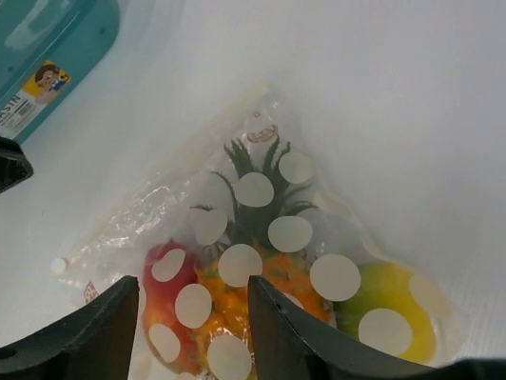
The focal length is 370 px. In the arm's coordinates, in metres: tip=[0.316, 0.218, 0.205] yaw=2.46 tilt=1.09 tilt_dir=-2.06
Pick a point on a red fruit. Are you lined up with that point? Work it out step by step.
Red fruit: pixel (160, 300)
Where the gripper would land if lowered straight down: (269, 291)
Gap right in the image ~ -0.067 m
Gap up in the image ~ -0.008 m
Image right, in the arm's axes = (cos(yaw), sin(yaw)) = (cos(2.46), sin(2.46)) = (-0.777, 0.630)
Image up, in the arm's axes = (-sin(yaw), cos(yaw)) = (-0.630, -0.777)
Move = gap right * image right + gap up * image up = -0.067 * (-0.777, 0.630) + (-0.008) * (-0.630, -0.777) = (0.057, -0.036) m
Goal = tip + move = (0.316, 0.218) + (0.057, -0.036) = (0.373, 0.182) m
Length of the move = sqrt(0.057**2 + (-0.036)**2) = 0.067 m
Lined up (within 0.02 m)? 0.067 >= 0.02, so no
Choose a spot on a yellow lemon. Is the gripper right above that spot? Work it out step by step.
Yellow lemon: pixel (371, 316)
Where the gripper would land if lowered straight down: (269, 291)
Gap right in the image ~ 0.073 m
Gap up in the image ~ -0.017 m
Image right, in the arm's axes = (cos(yaw), sin(yaw)) = (cos(2.46), sin(2.46)) = (-0.777, 0.630)
Image up, in the arm's axes = (-sin(yaw), cos(yaw)) = (-0.630, -0.777)
Move = gap right * image right + gap up * image up = 0.073 * (-0.777, 0.630) + (-0.017) * (-0.630, -0.777) = (-0.046, 0.059) m
Goal = tip + move = (0.316, 0.218) + (-0.046, 0.059) = (0.270, 0.277) m
Length of the move = sqrt((-0.046)**2 + 0.059**2) = 0.075 m
Lined up (within 0.02 m)? 0.075 >= 0.02, so no
